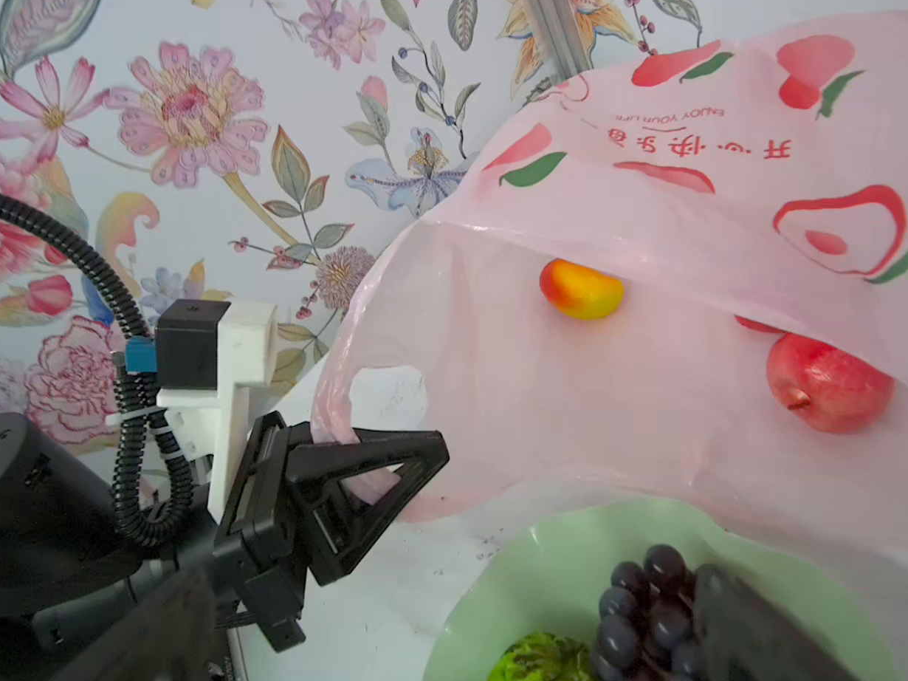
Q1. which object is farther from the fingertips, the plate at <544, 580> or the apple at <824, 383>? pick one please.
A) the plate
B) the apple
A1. B

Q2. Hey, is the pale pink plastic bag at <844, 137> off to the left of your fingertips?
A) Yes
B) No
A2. B

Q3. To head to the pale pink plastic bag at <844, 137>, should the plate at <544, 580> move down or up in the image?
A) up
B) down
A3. A

